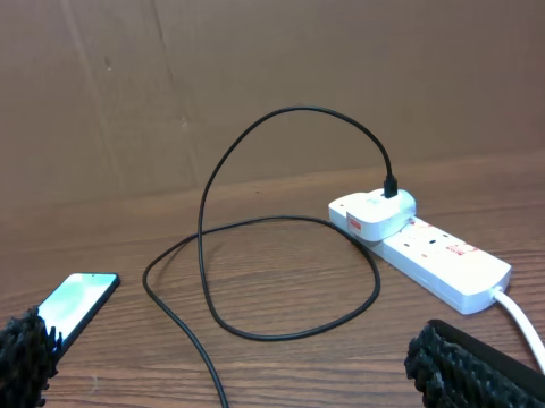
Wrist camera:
What's the extra depth of the spot at (x=537, y=87) beyond the white adapter at (x=372, y=215) (inches)? Just the number.

6.7

what depth is the spot at (x=317, y=254) at
(in inches) Just the number.

16.7

How far off is the spot at (x=487, y=210) from whoever took this picture (inches)? Just the number.

17.9

depth of the spot at (x=508, y=65)
(in inches) Just the number.

21.4

How far into the scene is the spot at (x=191, y=167), counting from the camera (inches)? Just the number.

24.9

Estimate the distance that separates the white adapter at (x=372, y=215) and the spot at (x=508, y=65). (in inches) Just the number.

13.7

